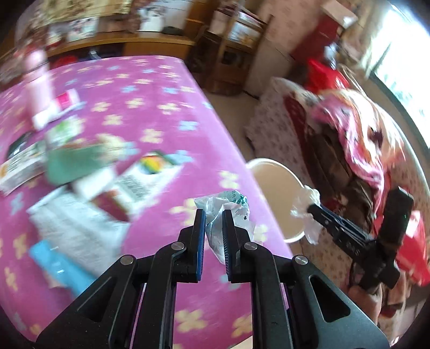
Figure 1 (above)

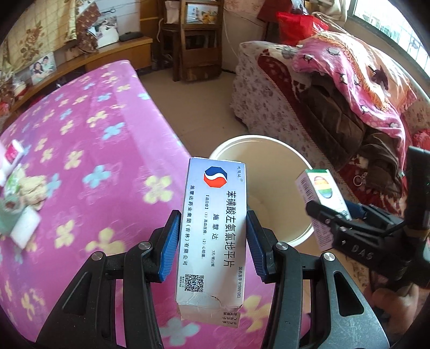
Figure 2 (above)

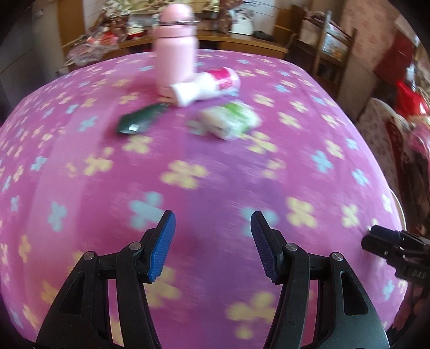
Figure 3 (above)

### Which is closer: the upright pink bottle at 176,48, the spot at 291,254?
spot at 291,254

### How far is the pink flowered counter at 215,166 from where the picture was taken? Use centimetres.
18.6

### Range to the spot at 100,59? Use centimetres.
78.1

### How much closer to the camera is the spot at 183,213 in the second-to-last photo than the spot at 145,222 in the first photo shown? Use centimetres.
9.6

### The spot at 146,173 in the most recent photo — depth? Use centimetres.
17.3

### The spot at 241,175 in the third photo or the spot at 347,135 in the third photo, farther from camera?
spot at 347,135 in the third photo

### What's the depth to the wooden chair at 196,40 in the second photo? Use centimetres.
108.4

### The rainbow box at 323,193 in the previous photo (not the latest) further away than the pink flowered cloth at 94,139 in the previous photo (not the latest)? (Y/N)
N

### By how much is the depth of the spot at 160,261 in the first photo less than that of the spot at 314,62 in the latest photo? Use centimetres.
80.0

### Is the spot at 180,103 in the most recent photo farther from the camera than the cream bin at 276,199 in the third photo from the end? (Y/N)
N

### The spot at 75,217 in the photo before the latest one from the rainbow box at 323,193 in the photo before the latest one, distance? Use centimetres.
30.8

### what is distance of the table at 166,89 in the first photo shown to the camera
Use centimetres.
39.8

